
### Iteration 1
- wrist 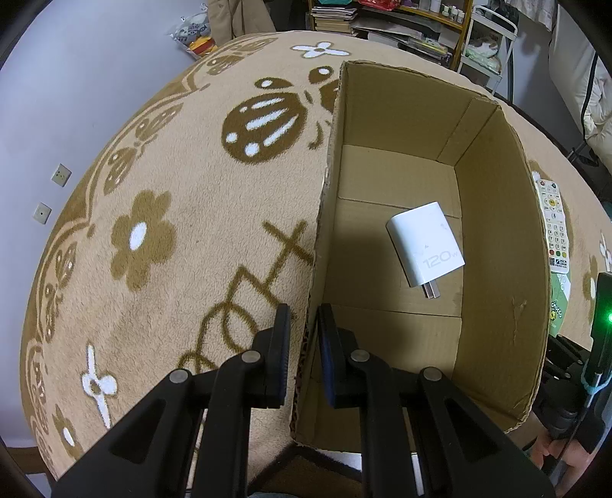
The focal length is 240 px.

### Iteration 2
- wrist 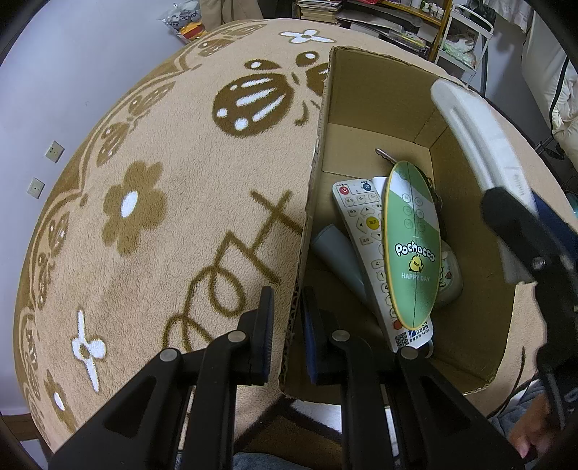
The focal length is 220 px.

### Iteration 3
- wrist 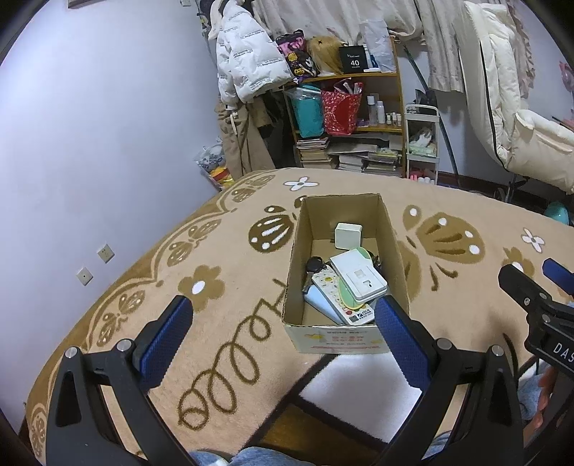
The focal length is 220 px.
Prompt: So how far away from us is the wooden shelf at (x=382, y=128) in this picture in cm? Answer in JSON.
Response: {"estimate_cm": 103.3}

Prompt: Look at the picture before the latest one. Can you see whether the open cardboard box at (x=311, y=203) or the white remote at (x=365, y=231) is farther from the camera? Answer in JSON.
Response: {"estimate": "white remote"}

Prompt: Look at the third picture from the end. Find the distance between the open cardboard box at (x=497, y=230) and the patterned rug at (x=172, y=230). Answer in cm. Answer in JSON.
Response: {"estimate_cm": 30.6}

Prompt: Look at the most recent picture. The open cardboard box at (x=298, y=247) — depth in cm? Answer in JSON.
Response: {"estimate_cm": 32.9}

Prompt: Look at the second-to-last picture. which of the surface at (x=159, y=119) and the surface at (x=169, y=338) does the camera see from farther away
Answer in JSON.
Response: {"estimate": "surface at (x=159, y=119)"}

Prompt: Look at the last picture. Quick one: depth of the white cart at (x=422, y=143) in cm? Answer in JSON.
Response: {"estimate_cm": 96.1}

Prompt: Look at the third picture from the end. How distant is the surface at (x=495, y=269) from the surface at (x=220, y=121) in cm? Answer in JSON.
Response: {"estimate_cm": 34.3}

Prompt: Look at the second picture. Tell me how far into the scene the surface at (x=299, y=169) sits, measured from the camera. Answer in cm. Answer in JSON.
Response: {"estimate_cm": 21.9}

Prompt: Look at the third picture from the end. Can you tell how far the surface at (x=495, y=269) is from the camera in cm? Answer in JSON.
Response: {"estimate_cm": 13.9}

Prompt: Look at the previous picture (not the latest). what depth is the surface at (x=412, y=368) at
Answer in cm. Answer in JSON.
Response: {"estimate_cm": 5.6}

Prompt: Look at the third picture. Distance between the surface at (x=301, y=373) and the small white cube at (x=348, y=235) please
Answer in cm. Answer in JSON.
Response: {"estimate_cm": 25.1}

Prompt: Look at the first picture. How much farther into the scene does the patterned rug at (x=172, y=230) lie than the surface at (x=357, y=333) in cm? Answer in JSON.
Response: {"estimate_cm": 4.4}

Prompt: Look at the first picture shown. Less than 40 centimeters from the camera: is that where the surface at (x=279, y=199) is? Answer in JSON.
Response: {"estimate": true}

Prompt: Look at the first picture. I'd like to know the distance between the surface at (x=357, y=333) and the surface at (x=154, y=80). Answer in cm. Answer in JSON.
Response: {"estimate_cm": 113.7}

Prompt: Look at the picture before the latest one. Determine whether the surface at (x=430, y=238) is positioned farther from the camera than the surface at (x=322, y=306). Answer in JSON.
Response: {"estimate": false}

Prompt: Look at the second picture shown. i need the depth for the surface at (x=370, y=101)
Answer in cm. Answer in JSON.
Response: {"estimate_cm": 18.2}

